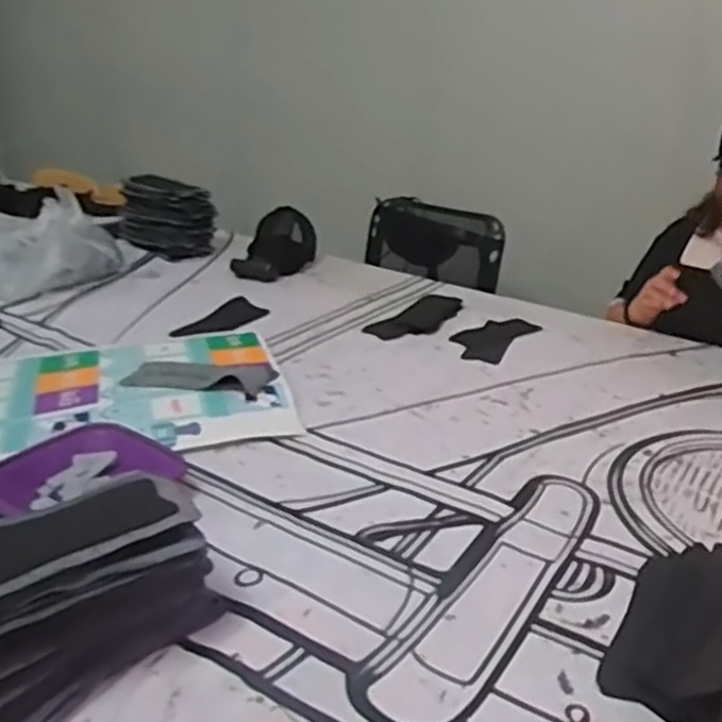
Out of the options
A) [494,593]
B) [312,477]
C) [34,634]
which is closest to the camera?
[34,634]

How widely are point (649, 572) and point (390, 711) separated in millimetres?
321

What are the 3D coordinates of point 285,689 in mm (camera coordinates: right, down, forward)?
(-65, 291, 702)

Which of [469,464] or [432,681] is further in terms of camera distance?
[469,464]

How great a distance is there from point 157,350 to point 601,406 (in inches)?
30.04

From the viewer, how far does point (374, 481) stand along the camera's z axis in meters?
0.994

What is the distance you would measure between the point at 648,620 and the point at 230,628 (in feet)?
1.305

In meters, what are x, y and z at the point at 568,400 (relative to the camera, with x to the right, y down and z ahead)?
(0.329, 0.062, 1.189)

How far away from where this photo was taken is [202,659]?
733 millimetres

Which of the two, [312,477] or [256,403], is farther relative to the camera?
[256,403]

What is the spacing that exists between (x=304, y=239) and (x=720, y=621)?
1.450 meters

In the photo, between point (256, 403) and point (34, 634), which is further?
point (256, 403)

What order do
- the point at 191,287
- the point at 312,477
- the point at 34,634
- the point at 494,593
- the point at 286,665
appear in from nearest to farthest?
the point at 34,634, the point at 286,665, the point at 494,593, the point at 312,477, the point at 191,287

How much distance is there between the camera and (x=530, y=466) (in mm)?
1013

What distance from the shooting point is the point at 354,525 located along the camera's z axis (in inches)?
36.19

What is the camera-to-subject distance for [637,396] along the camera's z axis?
1206mm

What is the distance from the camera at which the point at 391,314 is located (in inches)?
61.29

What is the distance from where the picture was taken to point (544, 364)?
1.325 meters

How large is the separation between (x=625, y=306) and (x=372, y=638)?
1.090 meters

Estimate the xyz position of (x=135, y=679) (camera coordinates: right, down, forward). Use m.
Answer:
(-0.201, 0.287, 0.722)

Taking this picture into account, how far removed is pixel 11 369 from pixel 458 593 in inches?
37.02

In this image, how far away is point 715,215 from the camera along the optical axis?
5.093 feet

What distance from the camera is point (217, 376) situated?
1.245 m
